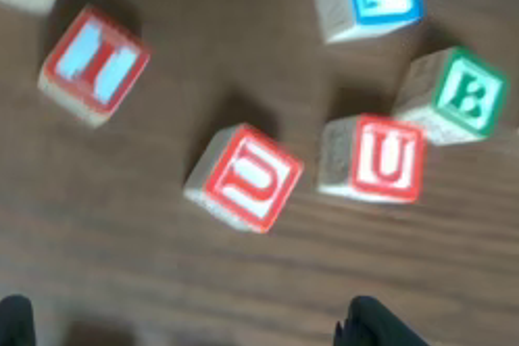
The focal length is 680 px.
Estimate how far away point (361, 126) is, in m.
0.267
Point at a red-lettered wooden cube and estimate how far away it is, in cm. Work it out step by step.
Pixel: (244, 176)
Edges: (220, 217), (268, 139)
Size in the image = sqrt((268 - 220)^2 + (217 - 139)^2) = 92 px
Actual size ≈ 3.4 cm
Depth = focal length * actual size / size in the image = 680 * 3.4 / 92 = 25.1 cm
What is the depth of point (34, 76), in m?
0.267
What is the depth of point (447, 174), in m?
0.307
